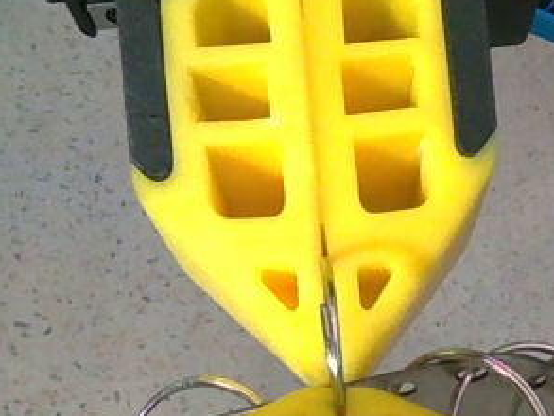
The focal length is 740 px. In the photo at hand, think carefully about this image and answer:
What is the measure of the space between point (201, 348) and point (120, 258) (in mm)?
56

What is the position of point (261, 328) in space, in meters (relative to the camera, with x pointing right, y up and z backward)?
(-0.002, -0.016, -0.101)

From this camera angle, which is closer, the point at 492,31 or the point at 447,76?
the point at 447,76

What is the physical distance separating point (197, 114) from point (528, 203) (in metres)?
0.444

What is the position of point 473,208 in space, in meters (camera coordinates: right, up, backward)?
(0.028, 0.000, -0.103)

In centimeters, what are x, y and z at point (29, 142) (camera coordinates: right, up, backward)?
(-11.8, 3.2, -36.1)

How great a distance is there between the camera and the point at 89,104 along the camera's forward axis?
393 millimetres

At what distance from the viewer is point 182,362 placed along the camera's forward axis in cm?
32.3

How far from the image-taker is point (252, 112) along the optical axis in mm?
107

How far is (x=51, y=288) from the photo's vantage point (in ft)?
1.051

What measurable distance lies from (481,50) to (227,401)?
0.248m

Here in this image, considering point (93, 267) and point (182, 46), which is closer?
point (182, 46)

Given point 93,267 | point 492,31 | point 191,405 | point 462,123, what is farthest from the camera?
point 93,267

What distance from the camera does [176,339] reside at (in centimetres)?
32.9

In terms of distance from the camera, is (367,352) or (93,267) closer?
(367,352)

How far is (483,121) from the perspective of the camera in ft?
0.326

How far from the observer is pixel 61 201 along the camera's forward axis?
1.145ft

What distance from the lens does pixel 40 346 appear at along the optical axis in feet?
0.992

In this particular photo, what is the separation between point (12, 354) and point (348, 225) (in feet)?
0.759

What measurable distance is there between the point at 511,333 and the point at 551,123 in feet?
0.793

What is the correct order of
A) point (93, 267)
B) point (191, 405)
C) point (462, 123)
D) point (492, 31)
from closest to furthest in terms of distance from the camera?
point (462, 123), point (492, 31), point (191, 405), point (93, 267)

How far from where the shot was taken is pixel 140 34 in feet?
0.334

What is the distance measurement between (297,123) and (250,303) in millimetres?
25
